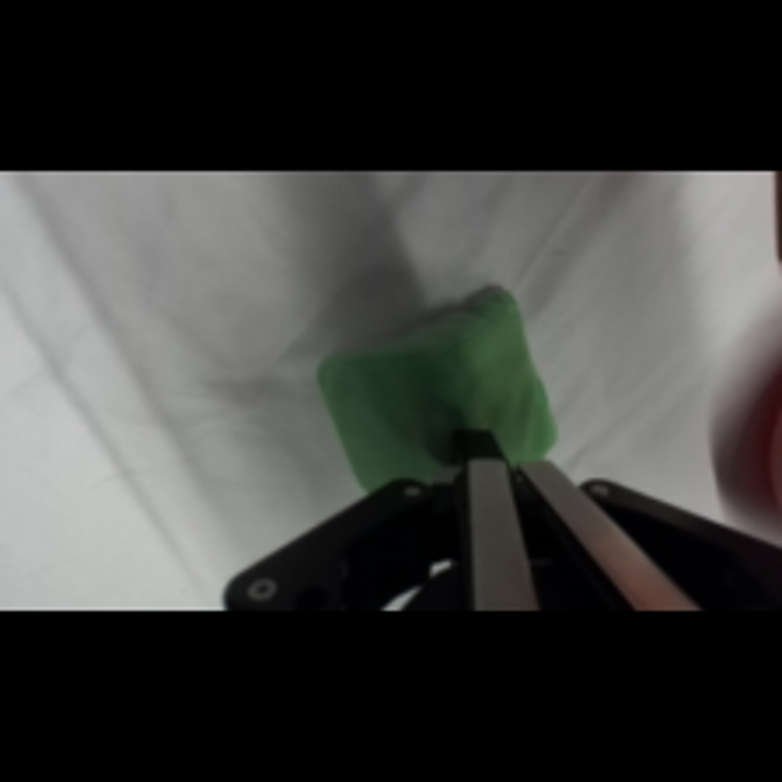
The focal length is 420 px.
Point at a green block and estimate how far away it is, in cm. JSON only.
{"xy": [396, 410], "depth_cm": 16.9}
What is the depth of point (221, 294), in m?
0.19
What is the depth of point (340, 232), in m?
0.18
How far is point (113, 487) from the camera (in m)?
0.21
